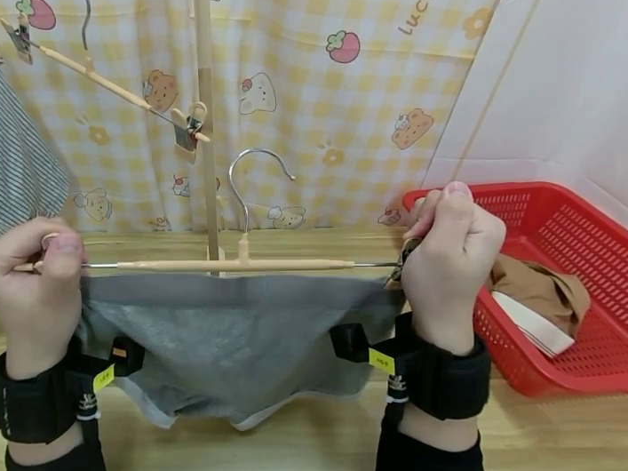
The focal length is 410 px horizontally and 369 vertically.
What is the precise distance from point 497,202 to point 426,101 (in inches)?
9.77

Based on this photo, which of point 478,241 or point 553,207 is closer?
point 478,241

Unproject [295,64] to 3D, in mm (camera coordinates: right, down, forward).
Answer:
(-22, -238, 510)

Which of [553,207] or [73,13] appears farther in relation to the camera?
[553,207]

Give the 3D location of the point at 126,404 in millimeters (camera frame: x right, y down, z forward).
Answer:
(-211, 213, 455)

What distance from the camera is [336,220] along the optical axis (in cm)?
74.0

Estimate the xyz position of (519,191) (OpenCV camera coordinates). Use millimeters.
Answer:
(320, -80, 743)

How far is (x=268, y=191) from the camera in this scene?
26.97 inches

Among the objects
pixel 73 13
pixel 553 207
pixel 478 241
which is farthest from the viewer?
pixel 553 207

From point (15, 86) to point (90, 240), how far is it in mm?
286

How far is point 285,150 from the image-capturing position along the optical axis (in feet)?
2.025

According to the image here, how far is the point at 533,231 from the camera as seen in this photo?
760mm

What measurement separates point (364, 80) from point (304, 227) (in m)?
0.294

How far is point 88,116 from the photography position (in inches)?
20.10

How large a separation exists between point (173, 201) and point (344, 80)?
34.1 centimetres

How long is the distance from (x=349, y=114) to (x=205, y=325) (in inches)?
15.58

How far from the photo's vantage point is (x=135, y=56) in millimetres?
470

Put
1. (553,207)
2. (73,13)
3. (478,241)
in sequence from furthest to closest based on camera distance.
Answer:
(553,207), (73,13), (478,241)

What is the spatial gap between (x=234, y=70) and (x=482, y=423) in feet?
1.787

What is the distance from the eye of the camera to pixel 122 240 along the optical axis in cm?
66.3

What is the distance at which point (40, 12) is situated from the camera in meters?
0.414

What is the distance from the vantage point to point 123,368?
30.9 centimetres
